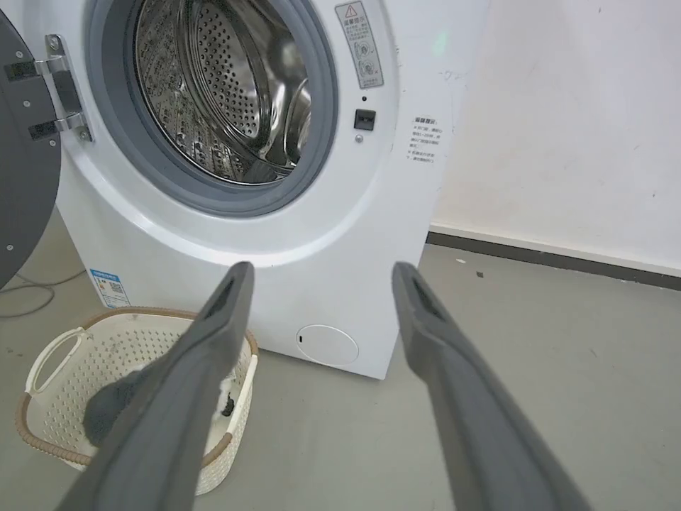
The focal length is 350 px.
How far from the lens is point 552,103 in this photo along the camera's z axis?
2.554 feet

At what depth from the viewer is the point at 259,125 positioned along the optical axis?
2.678 feet

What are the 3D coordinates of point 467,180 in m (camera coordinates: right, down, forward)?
(0.327, -0.194, 0.920)

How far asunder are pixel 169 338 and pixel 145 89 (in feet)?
1.35

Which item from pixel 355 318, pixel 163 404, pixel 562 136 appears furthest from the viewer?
pixel 562 136

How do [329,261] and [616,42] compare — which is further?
[616,42]

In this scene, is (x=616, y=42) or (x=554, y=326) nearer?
(x=616, y=42)

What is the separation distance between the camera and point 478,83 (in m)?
0.78

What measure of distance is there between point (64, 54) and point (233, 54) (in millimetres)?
373

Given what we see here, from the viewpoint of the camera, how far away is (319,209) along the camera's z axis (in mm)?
476

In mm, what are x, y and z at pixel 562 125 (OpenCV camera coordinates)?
(499, -294, 802)

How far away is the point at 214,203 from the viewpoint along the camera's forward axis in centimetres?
50.9

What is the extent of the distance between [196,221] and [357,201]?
0.865ft

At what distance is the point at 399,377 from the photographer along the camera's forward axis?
2.274 ft

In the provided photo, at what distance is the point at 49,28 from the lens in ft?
1.31

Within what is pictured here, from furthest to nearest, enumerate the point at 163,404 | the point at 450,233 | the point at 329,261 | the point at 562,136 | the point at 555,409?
the point at 450,233, the point at 562,136, the point at 555,409, the point at 329,261, the point at 163,404

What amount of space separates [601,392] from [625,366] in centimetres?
11.6

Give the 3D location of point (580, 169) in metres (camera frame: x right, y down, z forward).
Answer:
(0.570, -0.205, 0.850)

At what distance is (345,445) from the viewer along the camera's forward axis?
1.896 feet

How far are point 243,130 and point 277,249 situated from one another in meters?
0.44

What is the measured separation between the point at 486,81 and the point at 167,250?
2.464 ft

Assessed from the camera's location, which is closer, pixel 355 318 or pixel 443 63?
pixel 443 63

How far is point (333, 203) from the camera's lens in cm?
46.5
